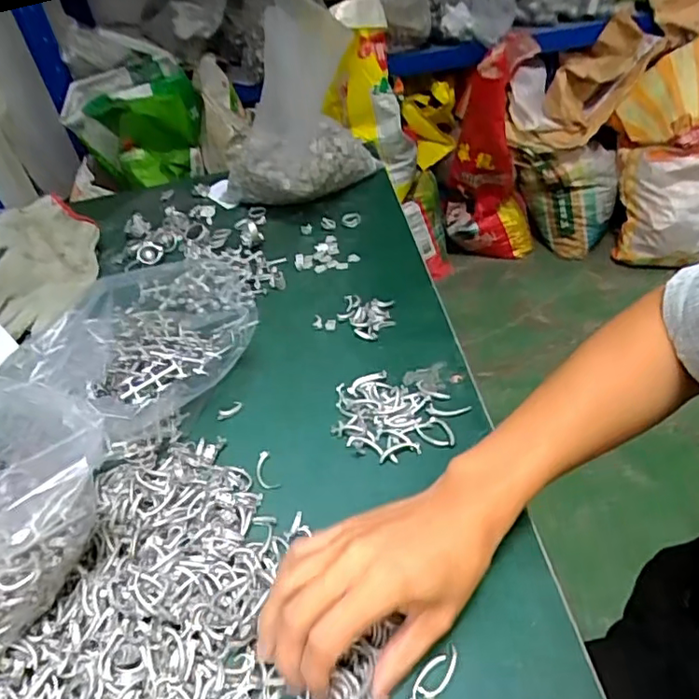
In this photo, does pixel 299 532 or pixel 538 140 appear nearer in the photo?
pixel 299 532

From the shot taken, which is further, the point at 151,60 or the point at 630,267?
the point at 630,267

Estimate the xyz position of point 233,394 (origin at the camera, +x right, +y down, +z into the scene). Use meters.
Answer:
(-0.094, 0.037, 0.484)

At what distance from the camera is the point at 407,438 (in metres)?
0.419

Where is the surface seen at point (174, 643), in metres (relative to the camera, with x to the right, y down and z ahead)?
(-0.095, 0.160, 0.325)

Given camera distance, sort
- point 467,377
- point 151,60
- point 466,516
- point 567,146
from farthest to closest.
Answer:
point 567,146
point 151,60
point 467,377
point 466,516

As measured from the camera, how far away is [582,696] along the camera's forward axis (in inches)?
11.70

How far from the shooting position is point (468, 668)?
309 millimetres

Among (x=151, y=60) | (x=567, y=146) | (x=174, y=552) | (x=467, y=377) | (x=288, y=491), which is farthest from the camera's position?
(x=567, y=146)

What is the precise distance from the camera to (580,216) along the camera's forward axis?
1.766 metres

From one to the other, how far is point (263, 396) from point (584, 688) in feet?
0.982

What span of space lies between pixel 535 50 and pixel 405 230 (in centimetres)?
133.6

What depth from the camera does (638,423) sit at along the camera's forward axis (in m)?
0.373

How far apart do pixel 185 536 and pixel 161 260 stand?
37.2 cm

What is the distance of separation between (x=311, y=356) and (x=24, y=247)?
0.359 m

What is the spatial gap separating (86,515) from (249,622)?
11.6cm

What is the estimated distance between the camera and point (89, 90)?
5.008 ft

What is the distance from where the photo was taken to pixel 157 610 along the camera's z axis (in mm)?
336

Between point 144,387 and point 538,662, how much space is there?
1.019 ft

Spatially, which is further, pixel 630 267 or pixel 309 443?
pixel 630 267

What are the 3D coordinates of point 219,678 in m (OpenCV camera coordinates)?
(-0.069, 0.176, 0.320)

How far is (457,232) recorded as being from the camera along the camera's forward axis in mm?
1777

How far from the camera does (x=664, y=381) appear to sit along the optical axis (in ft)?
1.214
